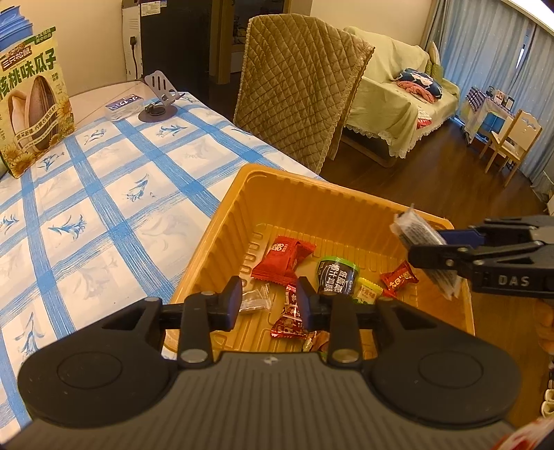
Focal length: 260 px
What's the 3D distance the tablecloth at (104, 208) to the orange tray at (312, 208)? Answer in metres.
0.275 metres
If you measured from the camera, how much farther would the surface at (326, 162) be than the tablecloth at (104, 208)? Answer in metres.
1.439 metres
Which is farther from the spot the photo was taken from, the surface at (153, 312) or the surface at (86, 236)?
the surface at (86, 236)
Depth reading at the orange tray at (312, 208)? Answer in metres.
0.294 metres
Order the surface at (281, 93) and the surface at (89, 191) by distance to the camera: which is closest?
the surface at (89, 191)
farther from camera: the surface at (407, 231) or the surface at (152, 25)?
the surface at (152, 25)
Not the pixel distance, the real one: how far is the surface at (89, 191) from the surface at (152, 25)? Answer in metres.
0.725 metres
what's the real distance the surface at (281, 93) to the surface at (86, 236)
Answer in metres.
0.732 metres
